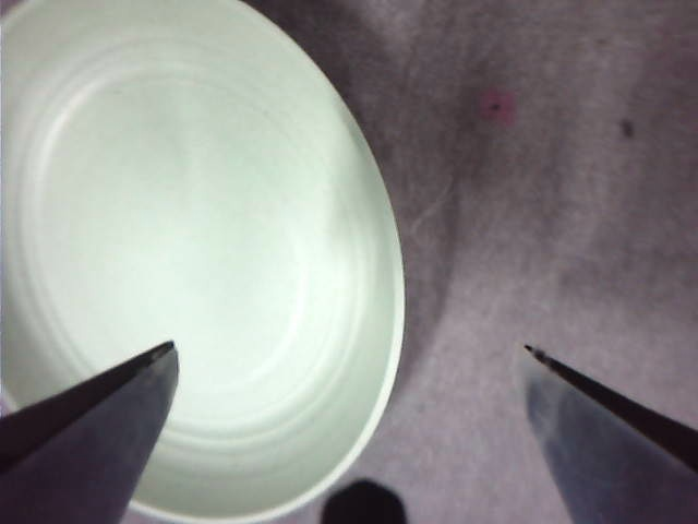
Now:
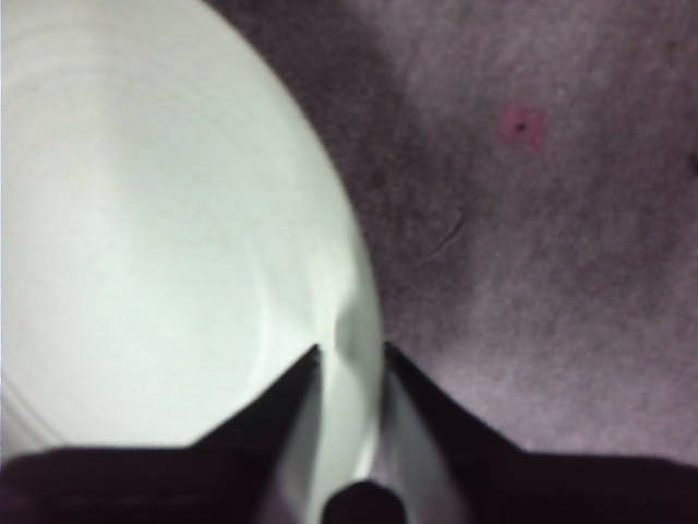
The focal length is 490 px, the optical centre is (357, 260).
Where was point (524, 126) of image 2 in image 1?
[497, 106]
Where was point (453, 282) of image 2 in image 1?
[447, 233]
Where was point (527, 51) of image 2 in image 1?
[497, 50]
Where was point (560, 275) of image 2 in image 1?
[530, 222]
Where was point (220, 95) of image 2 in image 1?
[263, 92]
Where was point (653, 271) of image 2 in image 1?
[601, 214]
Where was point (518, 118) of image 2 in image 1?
[493, 100]
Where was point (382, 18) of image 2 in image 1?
[388, 29]
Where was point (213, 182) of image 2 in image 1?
[254, 162]
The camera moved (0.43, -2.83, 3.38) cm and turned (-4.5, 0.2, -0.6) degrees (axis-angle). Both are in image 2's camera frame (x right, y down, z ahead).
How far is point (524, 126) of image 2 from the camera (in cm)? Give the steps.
Same point in image 1: (497, 106)
Lens distortion: small
Corrected for the turn = (497, 106) rotated by (4.5, -0.2, 0.6) degrees = (501, 64)
Parallax in y = 64 - 126 = -62 px
Pixels from centre = 64 - 260 = -196 px
Depth = (focal length * move down - pixels from centre * move ahead) / parallax = (490 * (-2.83) - (-196) * 3.38) / (-62) = (-1386.7 - (-662.48)) / (-62) = -724.22 / (-62) = 11.7 cm
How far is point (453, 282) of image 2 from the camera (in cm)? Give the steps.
Same point in image 1: (447, 233)
Lens distortion: small
Corrected for the turn = (447, 233) rotated by (4.5, -0.2, 0.6) degrees = (446, 195)
Parallax in y = 195 - 282 = -87 px
Pixels from centre = 195 - 260 = -65 px
Depth = (focal length * move down - pixels from centre * move ahead) / parallax = (490 * (-2.83) - (-65) * 3.38) / (-87) = (-1386.7 - (-219.7)) / (-87) = -1167 / (-87) = 13.4 cm
